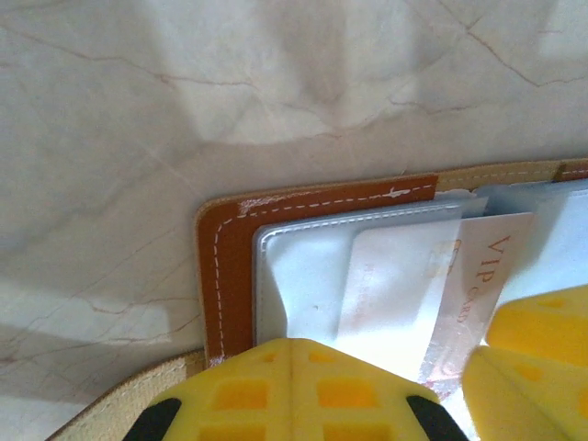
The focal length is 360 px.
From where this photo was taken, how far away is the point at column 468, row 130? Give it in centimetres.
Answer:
8.8
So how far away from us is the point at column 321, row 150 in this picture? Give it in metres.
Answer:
0.075
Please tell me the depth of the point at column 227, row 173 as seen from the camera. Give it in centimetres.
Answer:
7.0
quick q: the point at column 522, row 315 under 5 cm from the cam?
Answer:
No.
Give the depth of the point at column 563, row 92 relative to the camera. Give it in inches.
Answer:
3.7
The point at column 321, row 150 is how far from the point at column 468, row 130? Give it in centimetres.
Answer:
4.0
